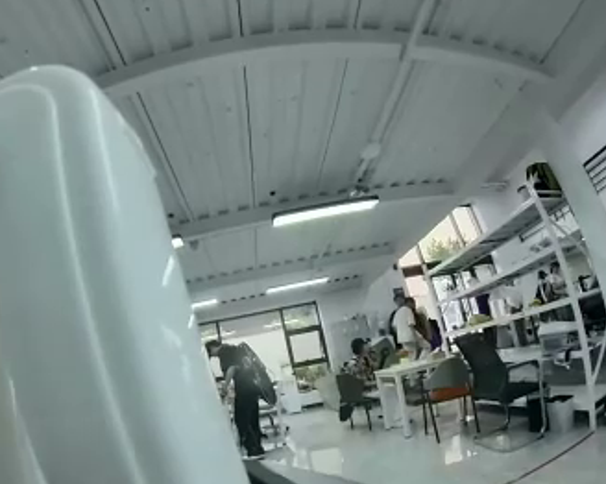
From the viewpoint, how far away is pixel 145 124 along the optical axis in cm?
193.9

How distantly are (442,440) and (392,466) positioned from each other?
697mm

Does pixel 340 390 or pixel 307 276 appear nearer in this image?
pixel 340 390

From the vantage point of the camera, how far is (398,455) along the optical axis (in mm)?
2172

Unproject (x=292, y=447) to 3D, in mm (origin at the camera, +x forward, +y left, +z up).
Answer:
(2968, -12, -2583)

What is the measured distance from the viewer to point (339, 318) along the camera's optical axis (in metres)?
4.83

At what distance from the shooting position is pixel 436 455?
1.97 meters

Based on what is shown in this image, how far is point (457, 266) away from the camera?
382.4 centimetres

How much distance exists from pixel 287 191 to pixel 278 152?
0.64 metres

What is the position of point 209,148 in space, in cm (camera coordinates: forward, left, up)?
(239.6, 76.7, 84.4)

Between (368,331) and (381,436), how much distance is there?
2144 mm

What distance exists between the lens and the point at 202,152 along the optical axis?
2.40 m

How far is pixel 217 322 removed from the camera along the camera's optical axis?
14.859 ft

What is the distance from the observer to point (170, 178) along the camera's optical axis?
8.242 feet

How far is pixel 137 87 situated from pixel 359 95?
1668mm

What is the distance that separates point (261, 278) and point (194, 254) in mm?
1097

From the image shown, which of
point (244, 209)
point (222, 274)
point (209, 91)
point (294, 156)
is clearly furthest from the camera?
point (222, 274)

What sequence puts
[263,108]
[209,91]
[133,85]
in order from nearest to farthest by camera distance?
[133,85] < [209,91] < [263,108]

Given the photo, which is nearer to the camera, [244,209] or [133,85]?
[133,85]

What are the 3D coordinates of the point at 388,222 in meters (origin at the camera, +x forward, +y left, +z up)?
(4.588, -1.334, 0.323)

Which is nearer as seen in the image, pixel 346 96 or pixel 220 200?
pixel 346 96

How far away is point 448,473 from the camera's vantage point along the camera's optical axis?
5.218 ft

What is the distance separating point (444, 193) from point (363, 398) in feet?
9.40
